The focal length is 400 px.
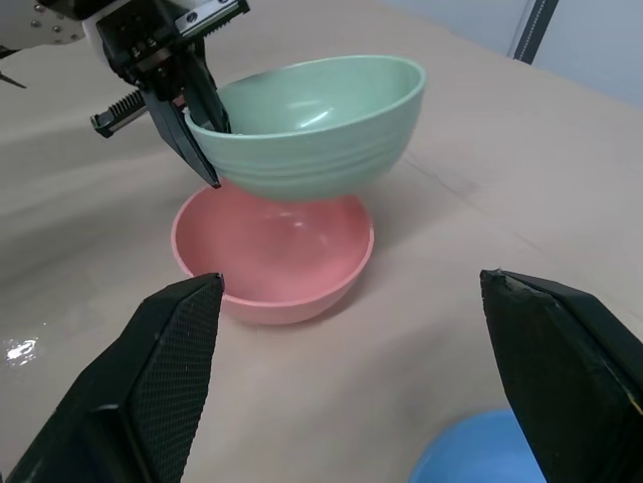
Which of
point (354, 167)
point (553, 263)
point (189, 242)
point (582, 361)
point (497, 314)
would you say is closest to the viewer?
point (582, 361)

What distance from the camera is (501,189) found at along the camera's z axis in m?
0.409

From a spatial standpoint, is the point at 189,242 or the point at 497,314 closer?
the point at 497,314

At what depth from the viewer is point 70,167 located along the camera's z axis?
1.268 feet

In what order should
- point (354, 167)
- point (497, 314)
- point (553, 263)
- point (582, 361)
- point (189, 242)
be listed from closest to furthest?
point (582, 361)
point (497, 314)
point (354, 167)
point (189, 242)
point (553, 263)

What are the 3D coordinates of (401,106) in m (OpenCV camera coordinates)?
(0.042, -0.065, 0.192)

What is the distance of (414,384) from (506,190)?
0.816ft

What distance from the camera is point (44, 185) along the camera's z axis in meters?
0.366

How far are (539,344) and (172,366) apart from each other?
67 mm

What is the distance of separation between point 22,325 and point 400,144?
0.275 meters

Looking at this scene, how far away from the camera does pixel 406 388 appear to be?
0.254m

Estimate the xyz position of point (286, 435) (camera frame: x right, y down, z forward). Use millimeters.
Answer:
(-16, 114, 230)

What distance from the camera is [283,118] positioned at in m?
0.291

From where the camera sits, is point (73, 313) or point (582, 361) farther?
point (73, 313)

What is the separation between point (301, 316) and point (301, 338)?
3.8cm

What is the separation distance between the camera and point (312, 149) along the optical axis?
7.38 inches

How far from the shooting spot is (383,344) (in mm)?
275

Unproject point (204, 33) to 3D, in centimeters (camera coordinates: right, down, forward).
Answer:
(-6.0, -11.3, 21.7)

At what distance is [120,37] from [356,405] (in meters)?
0.247

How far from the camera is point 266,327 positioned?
0.278 meters

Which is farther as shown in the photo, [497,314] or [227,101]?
[227,101]

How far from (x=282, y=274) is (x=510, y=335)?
0.220 m

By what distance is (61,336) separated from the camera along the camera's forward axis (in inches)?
10.51
